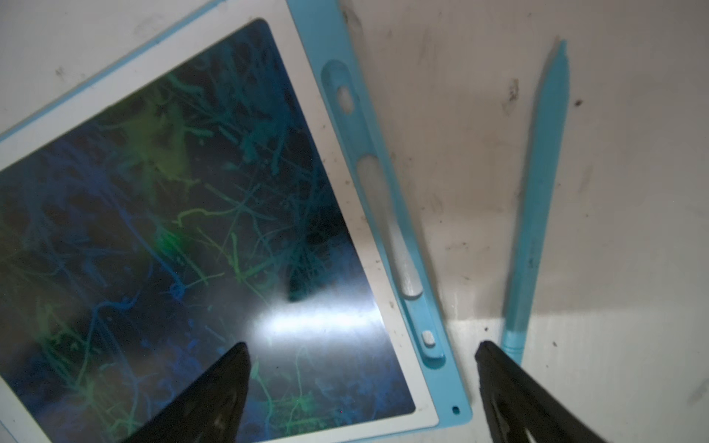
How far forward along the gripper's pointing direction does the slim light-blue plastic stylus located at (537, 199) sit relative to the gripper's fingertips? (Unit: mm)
about 22 millimetres
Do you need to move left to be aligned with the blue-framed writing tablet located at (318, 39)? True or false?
true
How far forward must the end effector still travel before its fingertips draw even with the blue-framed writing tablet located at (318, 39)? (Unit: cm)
about 4.0 centimetres
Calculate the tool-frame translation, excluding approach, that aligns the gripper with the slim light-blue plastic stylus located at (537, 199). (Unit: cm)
6.6 centimetres to the right and 5.3 centimetres up
